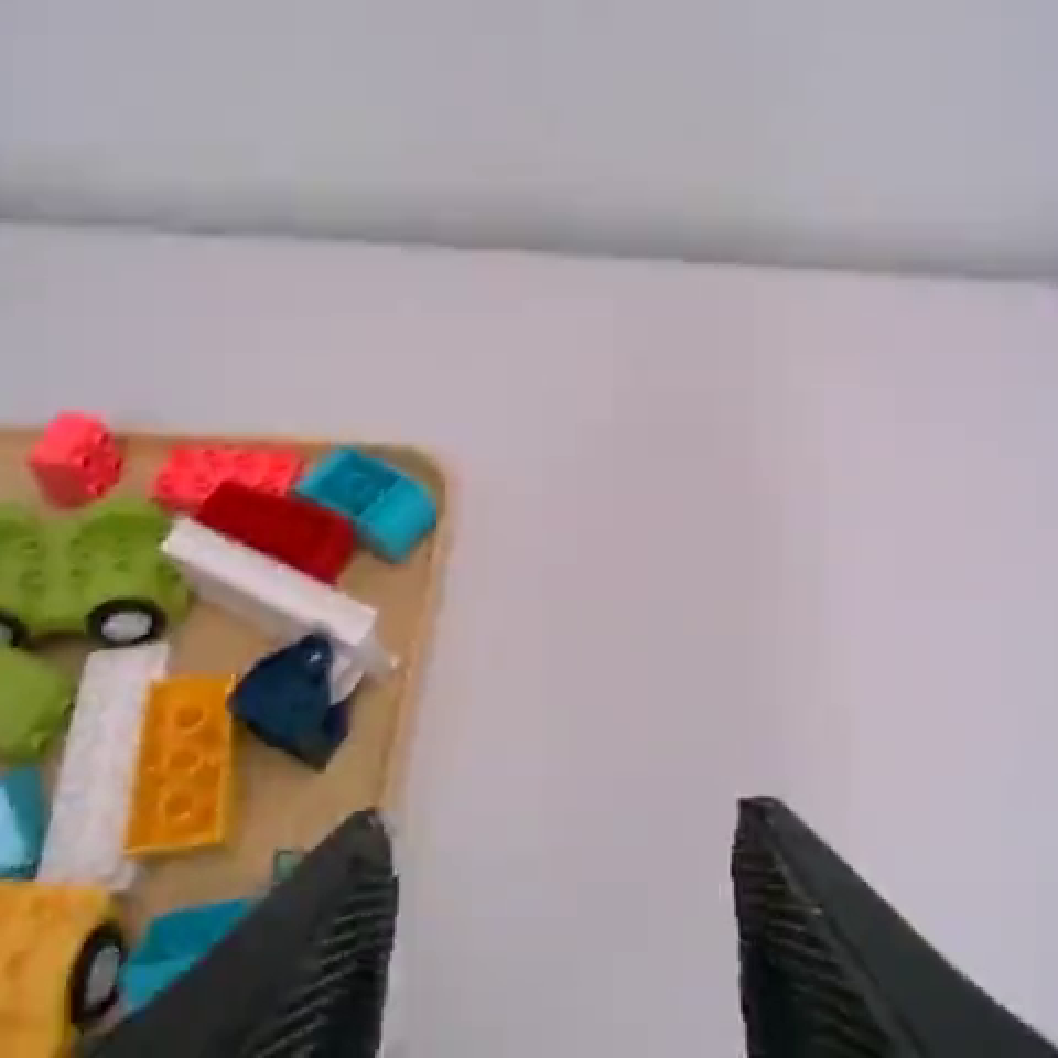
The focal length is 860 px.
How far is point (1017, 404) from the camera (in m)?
0.443
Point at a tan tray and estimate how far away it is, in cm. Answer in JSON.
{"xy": [289, 805], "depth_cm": 30.9}
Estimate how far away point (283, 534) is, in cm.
36.0
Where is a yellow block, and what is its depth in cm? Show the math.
Pixel: (181, 792)
Edges: (177, 849), (184, 677)
Span in the image = √((184 − 177)² + (849 − 677)²) = 172 px
Physical span ≈ 6.3 cm
Distance = focal length × physical span ÷ span in the image = 860 × 6.3 ÷ 172 = 31.5 cm
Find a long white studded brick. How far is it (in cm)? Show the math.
Pixel: (261, 589)
Edges: (164, 544), (386, 652)
Span in the image = √((386 − 164)² + (652 − 544)²) = 247 px
Physical span ≈ 9.8 cm
Distance = focal length × physical span ÷ span in the image = 860 × 9.8 ÷ 247 = 34.1 cm
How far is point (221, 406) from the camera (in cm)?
45.1
